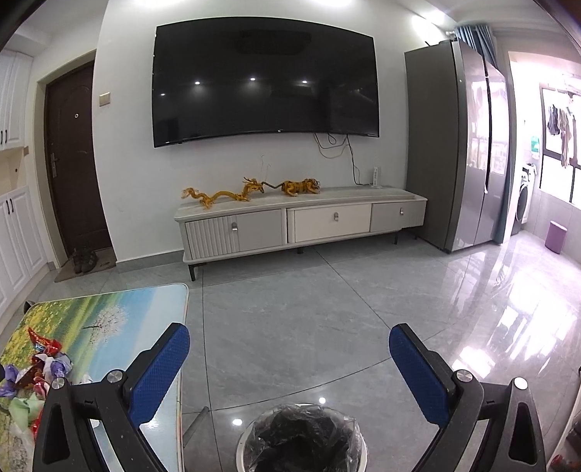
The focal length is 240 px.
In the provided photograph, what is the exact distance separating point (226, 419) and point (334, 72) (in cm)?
197.2

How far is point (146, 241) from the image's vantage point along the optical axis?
145.9cm

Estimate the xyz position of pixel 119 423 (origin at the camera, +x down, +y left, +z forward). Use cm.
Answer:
(5.0, 4.8, 3.7)

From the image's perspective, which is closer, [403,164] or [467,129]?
[467,129]

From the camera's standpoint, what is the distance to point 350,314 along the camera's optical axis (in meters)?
1.060

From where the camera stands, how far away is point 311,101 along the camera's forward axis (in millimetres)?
1402

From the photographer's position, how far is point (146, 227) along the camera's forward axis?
142.5cm

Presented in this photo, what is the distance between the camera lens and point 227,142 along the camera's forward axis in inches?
55.12

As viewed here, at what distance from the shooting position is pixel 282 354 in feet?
2.787

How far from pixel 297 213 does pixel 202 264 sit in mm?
721

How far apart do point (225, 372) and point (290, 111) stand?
1484mm

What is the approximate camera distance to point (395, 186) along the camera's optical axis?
76.06 inches

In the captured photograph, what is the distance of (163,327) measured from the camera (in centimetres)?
36.7

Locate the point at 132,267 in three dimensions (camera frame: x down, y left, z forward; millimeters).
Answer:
(203, 1168, 1465)

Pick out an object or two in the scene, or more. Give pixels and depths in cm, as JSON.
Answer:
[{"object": "bin", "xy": [303, 449], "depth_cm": 38.9}]

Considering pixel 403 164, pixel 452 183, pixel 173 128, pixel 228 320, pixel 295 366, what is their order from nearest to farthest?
pixel 295 366 → pixel 228 320 → pixel 173 128 → pixel 452 183 → pixel 403 164

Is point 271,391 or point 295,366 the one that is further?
point 295,366

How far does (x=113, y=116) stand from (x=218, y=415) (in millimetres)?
1733
